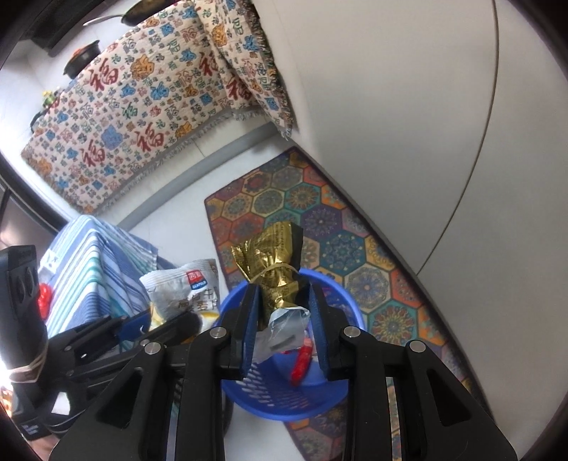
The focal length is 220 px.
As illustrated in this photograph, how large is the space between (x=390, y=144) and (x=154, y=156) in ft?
2.90

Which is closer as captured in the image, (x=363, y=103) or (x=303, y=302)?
(x=303, y=302)

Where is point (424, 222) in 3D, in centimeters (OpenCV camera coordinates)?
(24.6, -2.1, 31.7)

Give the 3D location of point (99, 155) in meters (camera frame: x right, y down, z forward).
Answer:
(-0.754, -0.329, 0.635)

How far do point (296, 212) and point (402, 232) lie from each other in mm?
379

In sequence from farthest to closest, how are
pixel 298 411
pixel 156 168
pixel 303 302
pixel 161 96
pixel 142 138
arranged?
pixel 156 168
pixel 142 138
pixel 161 96
pixel 298 411
pixel 303 302

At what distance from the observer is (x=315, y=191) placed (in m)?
0.74

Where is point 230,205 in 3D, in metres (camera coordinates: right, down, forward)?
(-0.193, -0.113, 0.837)

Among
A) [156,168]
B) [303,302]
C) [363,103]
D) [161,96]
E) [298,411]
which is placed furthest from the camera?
[156,168]

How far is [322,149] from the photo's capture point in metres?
0.57

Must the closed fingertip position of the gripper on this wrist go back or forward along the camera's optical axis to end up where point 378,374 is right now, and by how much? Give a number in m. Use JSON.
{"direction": "back", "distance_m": 0.077}

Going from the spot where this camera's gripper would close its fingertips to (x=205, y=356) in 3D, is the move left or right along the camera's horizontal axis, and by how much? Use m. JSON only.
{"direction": "left", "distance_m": 0.026}

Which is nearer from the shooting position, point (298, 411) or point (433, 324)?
point (298, 411)

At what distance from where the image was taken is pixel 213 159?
0.95 metres

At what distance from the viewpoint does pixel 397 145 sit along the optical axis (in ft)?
0.93

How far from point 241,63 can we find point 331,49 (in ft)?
1.26

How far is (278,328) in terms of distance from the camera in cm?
10.4

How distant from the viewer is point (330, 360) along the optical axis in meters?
0.07

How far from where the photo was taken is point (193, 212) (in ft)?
2.94

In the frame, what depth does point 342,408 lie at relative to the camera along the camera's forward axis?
0.39 metres

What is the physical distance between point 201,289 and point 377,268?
51.0 cm

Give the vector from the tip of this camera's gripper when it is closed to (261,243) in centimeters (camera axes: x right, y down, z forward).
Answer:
(-1.3, -3.1, 0.5)

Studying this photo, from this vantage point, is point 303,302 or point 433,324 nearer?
point 303,302

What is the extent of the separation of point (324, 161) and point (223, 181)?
1.637ft

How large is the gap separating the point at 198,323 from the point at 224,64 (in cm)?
81.2

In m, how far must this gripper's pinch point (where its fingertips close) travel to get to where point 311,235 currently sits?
0.54

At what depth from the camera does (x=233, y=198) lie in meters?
0.86
